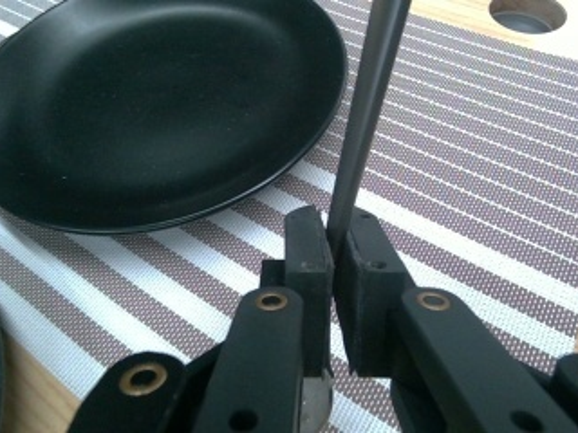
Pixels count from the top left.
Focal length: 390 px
> Tell me if the point at [354, 345] is farther away than the point at [326, 46].
(A) Yes
(B) No
B
> Please compute the straight-line distance between the point at [483, 141] and the striped placemat located at [495, 154]. Roughly is fine.
1 centimeter
> The striped placemat located at [495, 154] — depth?
(A) 21 centimeters
(B) 29 centimeters
A
> Checking: how far is the point at [6, 121] from my camera right now?
(A) 8 centimeters
(B) 5 centimeters
(C) 13 centimeters
(D) 22 centimeters
D
